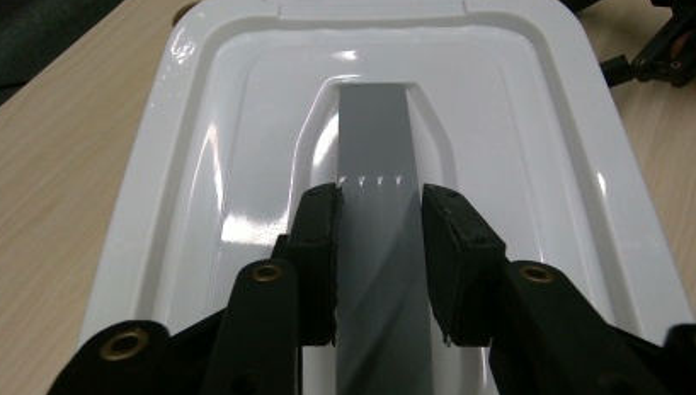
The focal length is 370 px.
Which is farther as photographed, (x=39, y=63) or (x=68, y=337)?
(x=39, y=63)

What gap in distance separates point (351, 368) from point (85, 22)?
5.257 ft

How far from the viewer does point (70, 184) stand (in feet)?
0.949

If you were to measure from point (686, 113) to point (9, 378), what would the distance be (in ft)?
1.730

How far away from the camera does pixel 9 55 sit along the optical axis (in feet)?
3.932

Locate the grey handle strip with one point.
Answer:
(378, 215)

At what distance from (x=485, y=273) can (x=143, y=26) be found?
40.7 cm

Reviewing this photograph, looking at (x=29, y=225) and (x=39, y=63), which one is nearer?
(x=29, y=225)

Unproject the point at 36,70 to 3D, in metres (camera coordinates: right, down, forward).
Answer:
(-0.992, -0.404, 1.171)

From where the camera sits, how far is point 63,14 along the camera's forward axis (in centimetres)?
127.2

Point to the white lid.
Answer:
(533,121)

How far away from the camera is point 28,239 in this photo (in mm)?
271

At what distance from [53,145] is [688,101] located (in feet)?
1.732

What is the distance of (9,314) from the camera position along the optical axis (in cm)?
24.9

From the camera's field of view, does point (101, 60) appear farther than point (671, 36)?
Yes

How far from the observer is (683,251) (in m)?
0.254

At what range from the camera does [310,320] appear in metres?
0.080

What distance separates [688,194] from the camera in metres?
0.270

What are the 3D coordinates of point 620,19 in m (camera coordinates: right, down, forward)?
(0.257, -0.168, 0.345)
